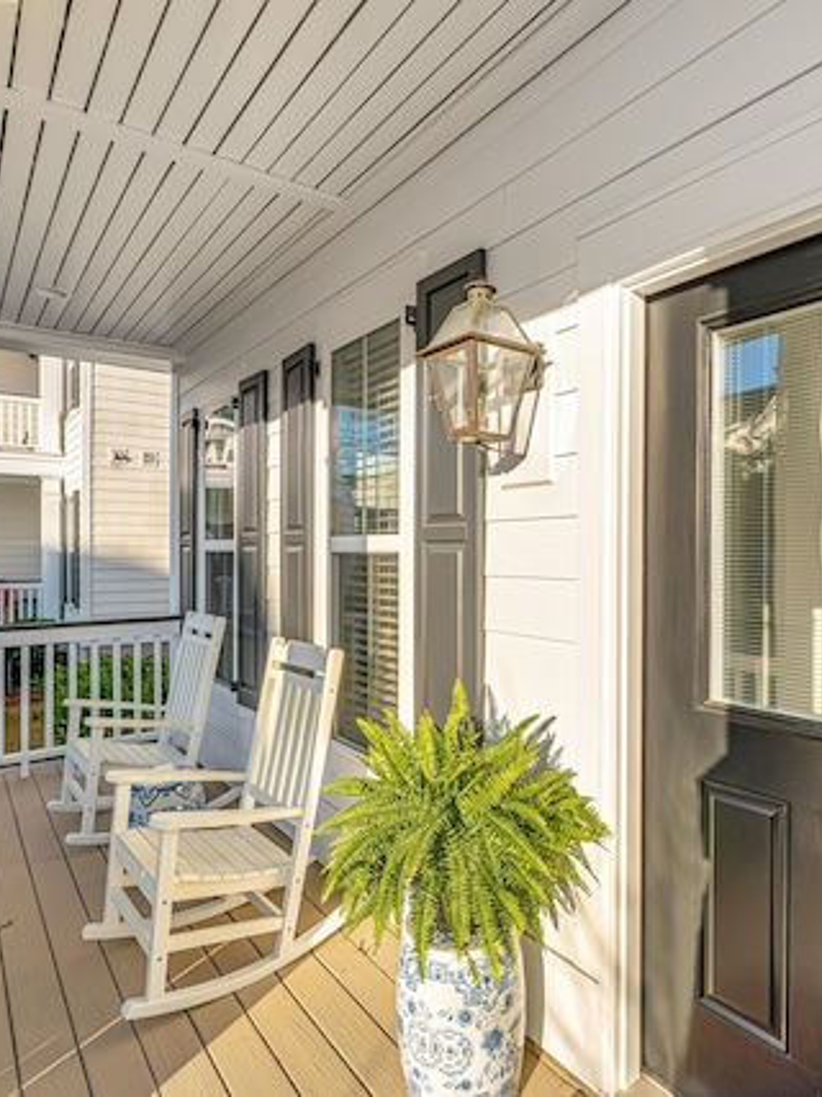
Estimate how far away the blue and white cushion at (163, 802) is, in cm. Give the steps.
Opposite edges: (129, 806), (207, 800)
Physical size ≈ 34.6 cm
Apparent size = √((207 - 129)² + (806 - 800)²) = 78 px
Focal length ≈ 750 px
Depth = focal length · physical size / apparent size = 750 · 34.6 / 78 = 332.7 cm
